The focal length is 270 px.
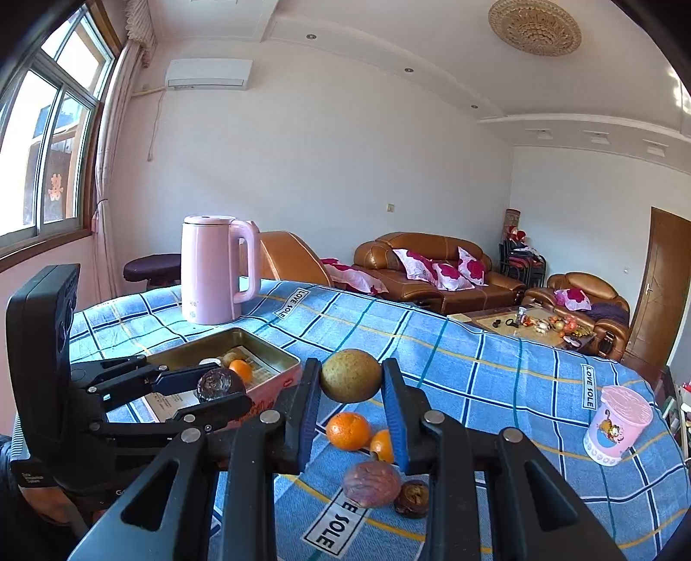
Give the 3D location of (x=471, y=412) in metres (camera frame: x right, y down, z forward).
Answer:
(0.170, 0.159, 0.312)

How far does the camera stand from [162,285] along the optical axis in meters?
1.600

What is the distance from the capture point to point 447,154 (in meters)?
2.956

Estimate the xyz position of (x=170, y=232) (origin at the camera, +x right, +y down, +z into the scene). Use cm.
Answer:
(-156.0, -56.6, 190.4)

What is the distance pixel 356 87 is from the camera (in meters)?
2.189

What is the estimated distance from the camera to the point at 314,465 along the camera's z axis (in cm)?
22.5

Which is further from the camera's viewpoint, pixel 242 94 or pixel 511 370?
pixel 242 94

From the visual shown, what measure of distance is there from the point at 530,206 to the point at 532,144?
1115 millimetres

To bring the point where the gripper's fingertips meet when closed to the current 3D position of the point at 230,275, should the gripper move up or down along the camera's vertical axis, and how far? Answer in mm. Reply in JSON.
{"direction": "up", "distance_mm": 80}

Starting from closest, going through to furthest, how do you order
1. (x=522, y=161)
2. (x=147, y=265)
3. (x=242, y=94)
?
1. (x=147, y=265)
2. (x=242, y=94)
3. (x=522, y=161)

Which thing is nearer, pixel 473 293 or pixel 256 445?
pixel 256 445

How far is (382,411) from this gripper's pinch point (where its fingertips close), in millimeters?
221

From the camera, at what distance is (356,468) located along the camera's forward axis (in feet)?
0.622

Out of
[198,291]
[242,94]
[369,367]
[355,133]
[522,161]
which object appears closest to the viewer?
[369,367]

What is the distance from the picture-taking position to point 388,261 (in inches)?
99.11

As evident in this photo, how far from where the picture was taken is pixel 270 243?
4.594 ft

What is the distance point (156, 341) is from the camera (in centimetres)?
37.6

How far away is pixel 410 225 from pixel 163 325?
2.942m

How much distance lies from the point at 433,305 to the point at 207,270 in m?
2.050

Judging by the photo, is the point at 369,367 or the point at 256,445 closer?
the point at 256,445

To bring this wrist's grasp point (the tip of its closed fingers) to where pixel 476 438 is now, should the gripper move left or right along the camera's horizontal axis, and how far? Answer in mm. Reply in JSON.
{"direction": "right", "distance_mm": 39}

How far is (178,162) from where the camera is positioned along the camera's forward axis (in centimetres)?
173.8

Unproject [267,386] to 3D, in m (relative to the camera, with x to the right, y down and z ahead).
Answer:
(-0.092, 0.101, 0.281)

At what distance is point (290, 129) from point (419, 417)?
2.643 metres

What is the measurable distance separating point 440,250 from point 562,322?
171.3 cm

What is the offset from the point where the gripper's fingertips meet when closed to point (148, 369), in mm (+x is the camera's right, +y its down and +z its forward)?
(-147, 16, 19)

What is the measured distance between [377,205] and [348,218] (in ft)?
1.263
